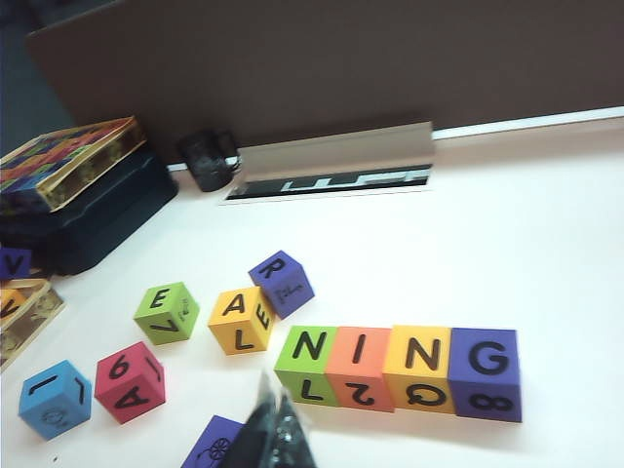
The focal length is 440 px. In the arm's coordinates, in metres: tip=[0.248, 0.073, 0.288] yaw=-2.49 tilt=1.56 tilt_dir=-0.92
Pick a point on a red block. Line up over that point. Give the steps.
Red block: at (130, 381)
Spot straight below the gripper: below the picture
Offset right in the picture ≈ -0.268 m
Offset up in the picture ≈ 0.244 m
Picture right, in the arm's axes = (cos(yaw), sin(yaw)) = (cos(-2.49), sin(-2.49)) = (-0.795, -0.606)
Picture up, in the arm's axes = (-sin(yaw), cos(yaw)) = (0.606, -0.795)
Move = offset right × picture right + offset up × picture up = -0.268 × (-0.795, -0.606) + 0.244 × (0.606, -0.795) = (0.361, -0.032) m
Goal = tip + move = (0.248, 0.073) + (0.361, -0.032) = (0.609, 0.041) m
Distance to move = √(0.361² + (-0.032)²) = 0.362 m
Already lined up (within 0.02 m)? 0.362 ≥ 0.02, so no
